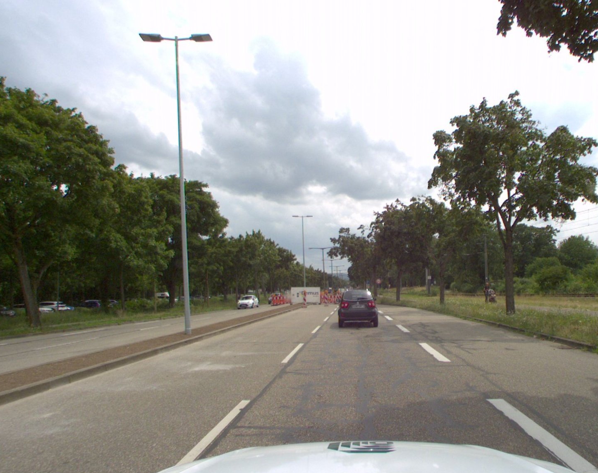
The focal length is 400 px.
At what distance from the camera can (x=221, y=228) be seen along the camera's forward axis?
43438mm

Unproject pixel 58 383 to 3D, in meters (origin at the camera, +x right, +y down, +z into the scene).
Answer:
(-3.91, 2.42, 7.00)

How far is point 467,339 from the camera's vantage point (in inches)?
438

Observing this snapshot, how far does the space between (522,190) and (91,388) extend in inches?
538

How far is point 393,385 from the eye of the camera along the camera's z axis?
6.14 m

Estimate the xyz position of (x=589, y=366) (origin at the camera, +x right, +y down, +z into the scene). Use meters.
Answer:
(5.53, 2.40, 6.69)

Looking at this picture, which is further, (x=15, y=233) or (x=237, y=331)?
(x=15, y=233)

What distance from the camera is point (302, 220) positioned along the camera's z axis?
158 ft

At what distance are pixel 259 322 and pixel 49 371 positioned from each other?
43.8ft

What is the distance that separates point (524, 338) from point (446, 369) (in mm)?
5530

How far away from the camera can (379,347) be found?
10.3 m

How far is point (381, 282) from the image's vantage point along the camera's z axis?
4642cm

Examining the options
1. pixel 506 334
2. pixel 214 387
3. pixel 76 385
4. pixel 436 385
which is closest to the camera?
pixel 436 385

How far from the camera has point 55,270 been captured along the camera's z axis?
1588 inches

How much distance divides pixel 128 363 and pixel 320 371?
14.3 ft

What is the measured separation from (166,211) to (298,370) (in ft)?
147

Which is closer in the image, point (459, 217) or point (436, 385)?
point (436, 385)

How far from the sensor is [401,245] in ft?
122

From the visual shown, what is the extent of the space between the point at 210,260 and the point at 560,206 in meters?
33.2

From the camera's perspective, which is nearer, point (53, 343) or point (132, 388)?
point (132, 388)

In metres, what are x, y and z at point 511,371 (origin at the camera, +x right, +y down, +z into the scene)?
(3.89, 2.40, 6.62)

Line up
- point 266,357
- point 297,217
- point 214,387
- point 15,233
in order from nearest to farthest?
1. point 214,387
2. point 266,357
3. point 15,233
4. point 297,217

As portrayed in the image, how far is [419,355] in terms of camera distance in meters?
8.67
